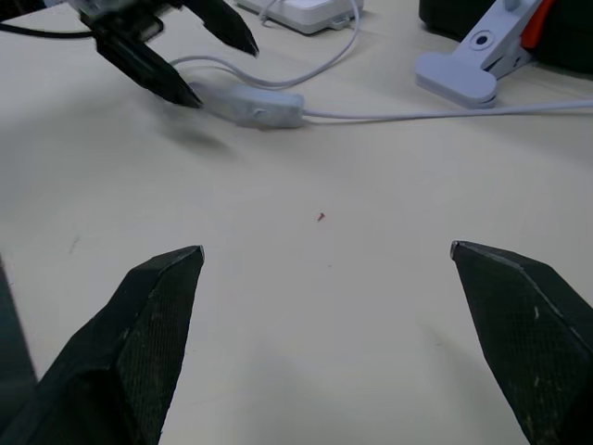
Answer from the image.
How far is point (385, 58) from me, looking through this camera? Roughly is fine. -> About 14 inches.
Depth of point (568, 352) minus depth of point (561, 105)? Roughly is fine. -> About -9 inches.
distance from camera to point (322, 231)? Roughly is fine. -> About 9 inches.
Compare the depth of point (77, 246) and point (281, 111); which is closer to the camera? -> Point (77, 246).
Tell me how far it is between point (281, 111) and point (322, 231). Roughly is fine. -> About 5 inches.
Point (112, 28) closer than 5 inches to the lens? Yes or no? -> No.
